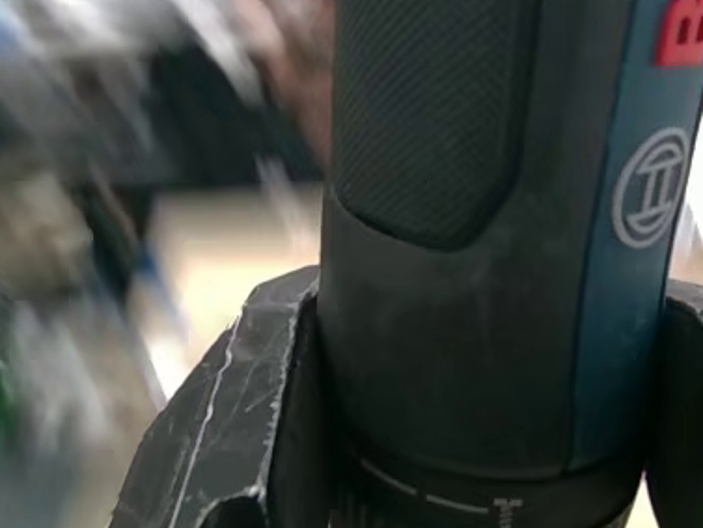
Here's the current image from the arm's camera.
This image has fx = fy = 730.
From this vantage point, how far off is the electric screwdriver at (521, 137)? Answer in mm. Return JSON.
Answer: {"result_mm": 56}
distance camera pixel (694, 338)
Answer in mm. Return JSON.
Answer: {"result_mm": 70}
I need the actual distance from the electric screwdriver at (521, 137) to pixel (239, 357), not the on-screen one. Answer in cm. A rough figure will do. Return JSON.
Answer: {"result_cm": 3}
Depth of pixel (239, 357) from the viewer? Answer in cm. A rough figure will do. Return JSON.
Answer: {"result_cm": 7}
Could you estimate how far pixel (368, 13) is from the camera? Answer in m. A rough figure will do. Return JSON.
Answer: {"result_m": 0.06}
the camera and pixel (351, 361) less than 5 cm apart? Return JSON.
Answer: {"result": false}
